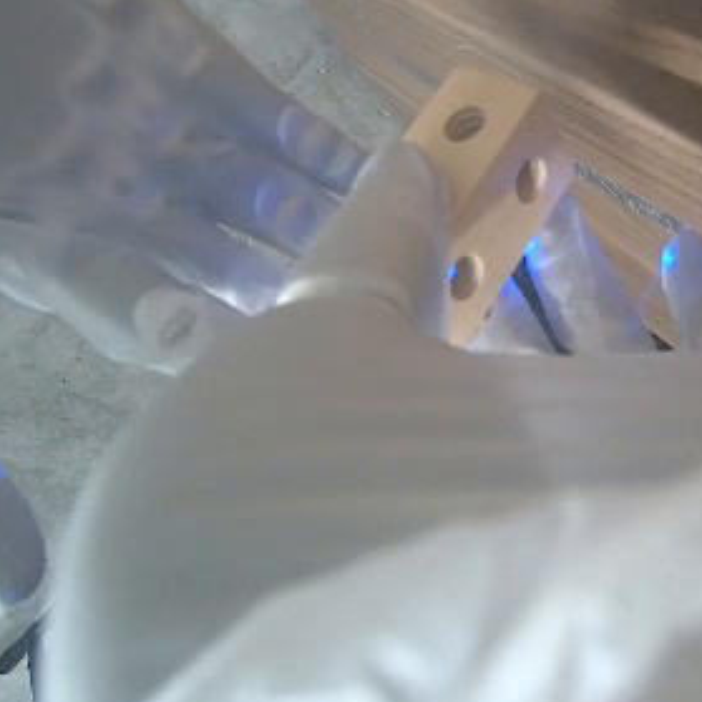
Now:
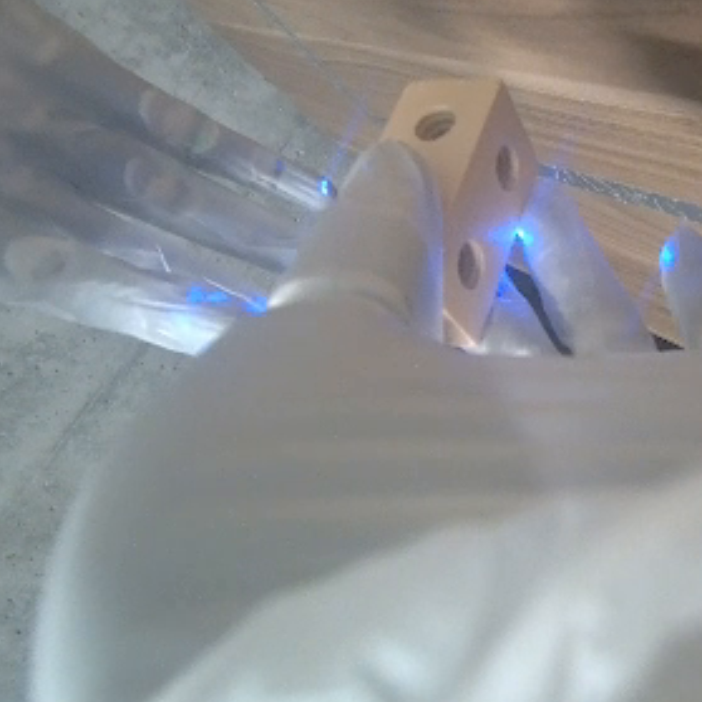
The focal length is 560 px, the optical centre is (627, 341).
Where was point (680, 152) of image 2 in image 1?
[699, 187]
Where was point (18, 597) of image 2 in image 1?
out of view
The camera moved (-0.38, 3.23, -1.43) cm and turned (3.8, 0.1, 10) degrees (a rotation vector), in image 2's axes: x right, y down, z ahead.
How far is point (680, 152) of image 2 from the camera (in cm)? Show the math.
Same point in image 1: (699, 187)
Lens distortion: small, but non-square pixels can throw off triangulation
Depth ≈ 26.9 cm
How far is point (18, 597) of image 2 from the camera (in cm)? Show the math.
Same point in image 1: out of view, so can't triangulate
Depth ≈ 63.6 cm
